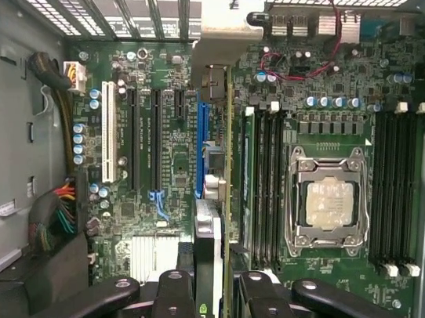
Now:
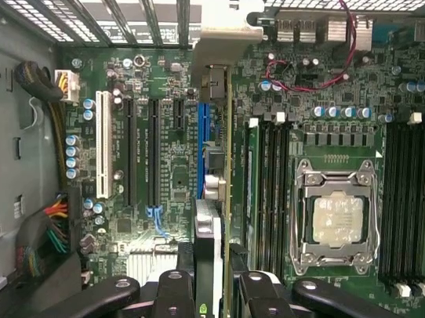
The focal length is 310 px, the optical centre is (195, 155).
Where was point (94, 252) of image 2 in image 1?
[99, 235]
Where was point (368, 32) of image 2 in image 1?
[356, 26]
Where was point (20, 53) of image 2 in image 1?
[33, 44]
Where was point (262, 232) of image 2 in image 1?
[258, 215]
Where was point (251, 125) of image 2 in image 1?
[247, 114]
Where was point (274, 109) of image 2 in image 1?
[269, 99]
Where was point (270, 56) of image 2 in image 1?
[265, 49]
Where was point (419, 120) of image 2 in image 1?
[405, 109]
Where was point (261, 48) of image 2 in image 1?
[257, 41]
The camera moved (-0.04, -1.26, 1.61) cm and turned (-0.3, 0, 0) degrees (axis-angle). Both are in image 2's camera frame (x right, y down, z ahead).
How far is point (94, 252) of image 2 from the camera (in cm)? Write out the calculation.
Same point in image 1: (99, 235)
Lens distortion: small
Without the rotation = (99, 235) rotated by (0.3, 0, 0) degrees = (99, 233)
Disparity in y = 233 - 252 = -19 px
Pixels from centre = 233 - 155 = 78 px
Depth = (focal length · move down - pixels from centre · move ahead) / disparity = (310 · (-1.26) - 78 · 1.61) / (-19) = (-390.6 - 125.58) / (-19) = -516.18 / (-19) = 27.2 cm
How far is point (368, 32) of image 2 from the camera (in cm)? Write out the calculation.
Same point in image 1: (356, 26)
Lens distortion: small
Without the rotation = (356, 26) rotated by (0.3, 0, 0) degrees = (356, 24)
Disparity in x = 356 - 368 = -12 px
Pixels from centre = 356 - 195 = 161 px
Depth = (focal length · move right - pixels from centre · move ahead) / disparity = (310 · (-0.04) - 161 · 1.61) / (-12) = (-12.4 - 259.21) / (-12) = -271.61 / (-12) = 22.6 cm
